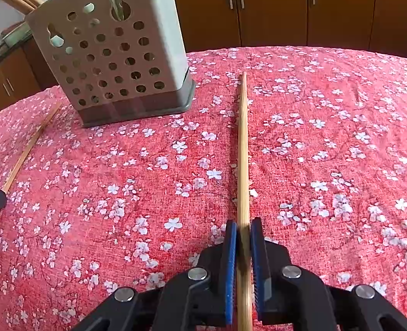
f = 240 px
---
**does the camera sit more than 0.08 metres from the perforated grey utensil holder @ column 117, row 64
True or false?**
True

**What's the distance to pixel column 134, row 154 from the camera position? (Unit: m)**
0.191 metres

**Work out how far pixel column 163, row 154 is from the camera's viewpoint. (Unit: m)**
0.183 metres

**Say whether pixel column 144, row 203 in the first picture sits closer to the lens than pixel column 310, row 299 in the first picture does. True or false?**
False

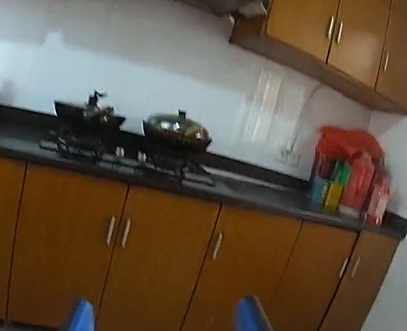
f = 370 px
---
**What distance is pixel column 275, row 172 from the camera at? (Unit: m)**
2.170 metres

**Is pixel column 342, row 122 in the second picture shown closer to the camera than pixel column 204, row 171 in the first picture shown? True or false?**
False

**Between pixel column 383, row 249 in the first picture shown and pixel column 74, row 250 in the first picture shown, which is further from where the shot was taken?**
Pixel column 74, row 250 in the first picture shown

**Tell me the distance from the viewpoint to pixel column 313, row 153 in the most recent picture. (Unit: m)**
2.251 metres

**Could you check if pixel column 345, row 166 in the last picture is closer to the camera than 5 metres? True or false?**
True

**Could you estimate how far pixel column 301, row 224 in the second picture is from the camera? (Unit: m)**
1.617 metres

